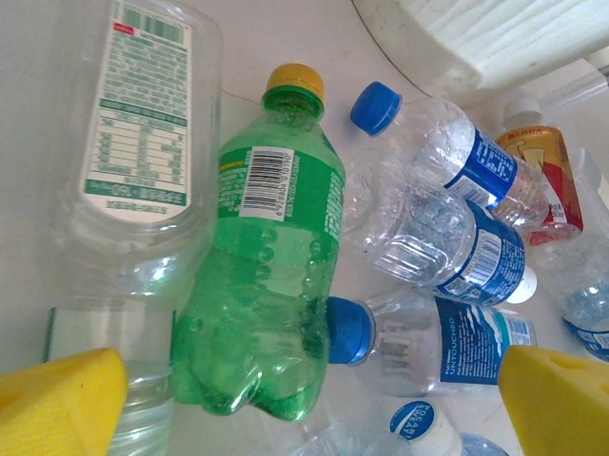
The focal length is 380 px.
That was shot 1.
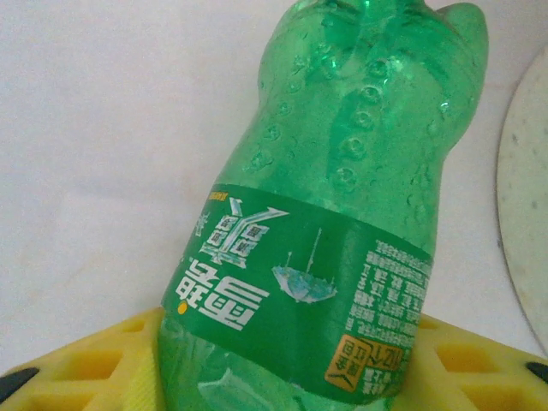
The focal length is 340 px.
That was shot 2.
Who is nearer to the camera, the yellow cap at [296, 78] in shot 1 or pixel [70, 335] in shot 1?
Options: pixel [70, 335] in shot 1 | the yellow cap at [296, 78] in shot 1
pixel [70, 335] in shot 1

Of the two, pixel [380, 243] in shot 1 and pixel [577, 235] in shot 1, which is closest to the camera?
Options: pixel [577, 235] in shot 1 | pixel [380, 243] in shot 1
pixel [380, 243] in shot 1

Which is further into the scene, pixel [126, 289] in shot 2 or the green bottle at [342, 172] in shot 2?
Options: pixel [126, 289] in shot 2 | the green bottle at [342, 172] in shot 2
pixel [126, 289] in shot 2

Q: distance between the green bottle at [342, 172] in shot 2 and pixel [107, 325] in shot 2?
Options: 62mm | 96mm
96mm

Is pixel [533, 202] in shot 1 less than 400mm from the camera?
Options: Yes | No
Yes

